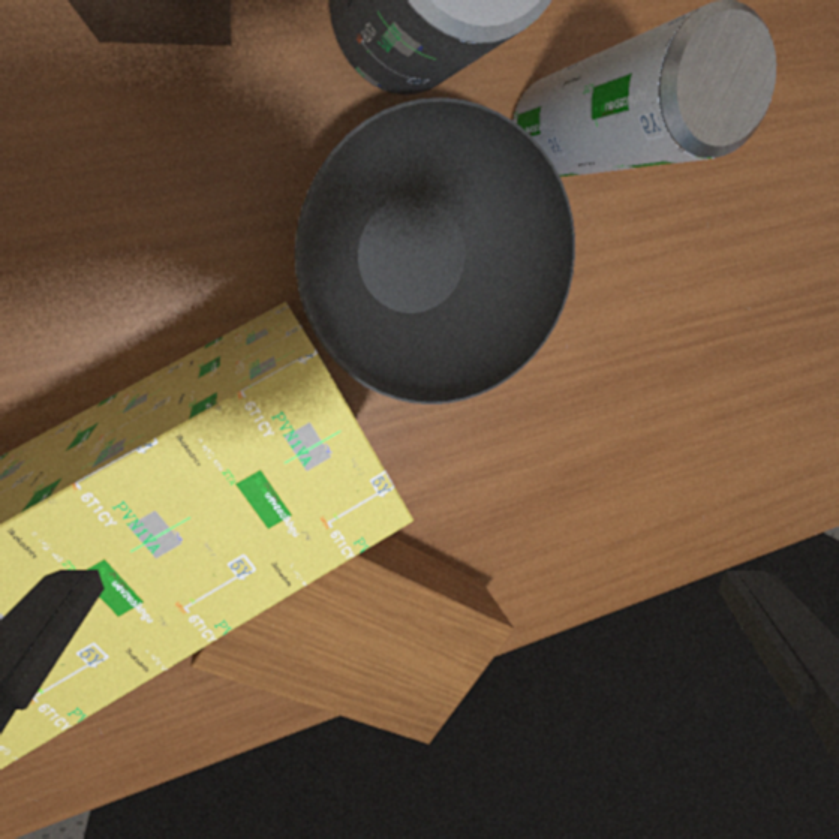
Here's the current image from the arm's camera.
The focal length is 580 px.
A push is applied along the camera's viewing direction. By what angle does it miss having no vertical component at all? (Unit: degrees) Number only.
65
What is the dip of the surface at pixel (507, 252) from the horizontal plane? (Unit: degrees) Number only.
43
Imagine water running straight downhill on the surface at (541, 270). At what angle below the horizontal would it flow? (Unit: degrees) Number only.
64
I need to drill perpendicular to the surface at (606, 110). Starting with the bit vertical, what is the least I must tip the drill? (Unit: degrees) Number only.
90
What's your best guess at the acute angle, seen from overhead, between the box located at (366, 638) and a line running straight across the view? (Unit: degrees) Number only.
36
